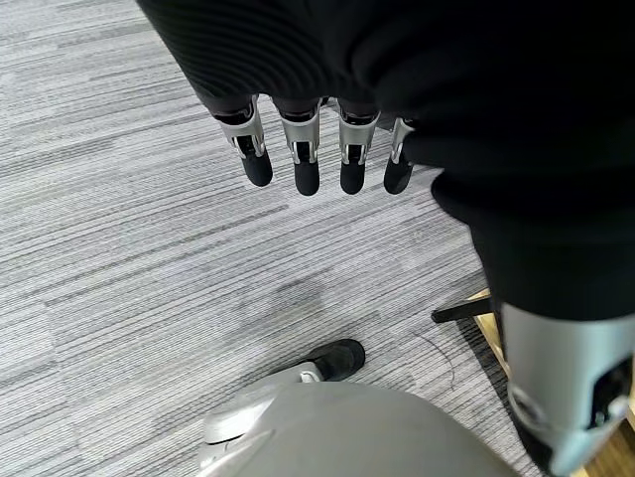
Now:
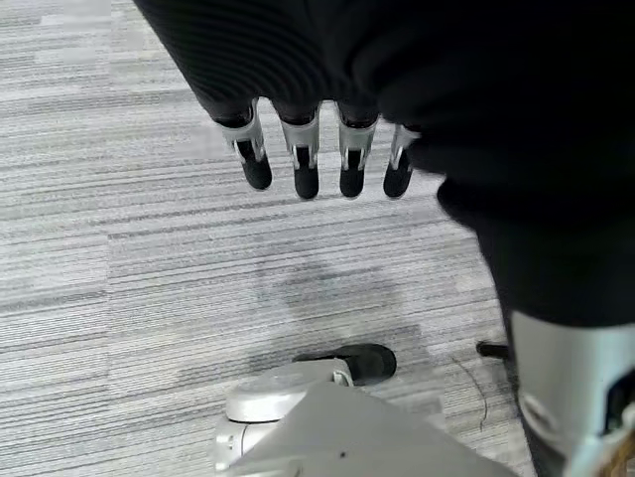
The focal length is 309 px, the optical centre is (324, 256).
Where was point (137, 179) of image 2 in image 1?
[63, 239]
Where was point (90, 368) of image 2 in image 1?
[58, 442]
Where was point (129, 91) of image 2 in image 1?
[36, 152]
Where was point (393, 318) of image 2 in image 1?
[353, 311]
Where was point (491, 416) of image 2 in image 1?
[459, 375]
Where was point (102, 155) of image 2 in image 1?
[21, 223]
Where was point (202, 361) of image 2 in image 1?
[175, 404]
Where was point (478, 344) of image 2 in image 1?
[432, 313]
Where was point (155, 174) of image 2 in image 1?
[82, 229]
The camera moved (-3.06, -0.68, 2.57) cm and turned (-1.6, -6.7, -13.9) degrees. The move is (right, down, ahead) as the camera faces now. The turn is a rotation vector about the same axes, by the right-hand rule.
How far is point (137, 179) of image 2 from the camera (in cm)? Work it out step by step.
Match in image 1: (63, 239)
Lens distortion: small
With the camera's turn undone = (63, 239) rotated by (1.6, 6.7, 13.9) degrees = (130, 179)
Parallax in x = 130 - 137 = -7 px, too small to triangulate
Depth by eye ≈ 64.5 cm
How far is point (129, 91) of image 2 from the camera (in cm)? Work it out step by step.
Match in image 1: (36, 152)
Lens distortion: small
With the camera's turn undone = (36, 152) rotated by (1.6, 6.7, 13.9) degrees = (124, 95)
Parallax in x = 124 - 129 = -5 px, too small to triangulate
Depth by eye ≈ 70.6 cm
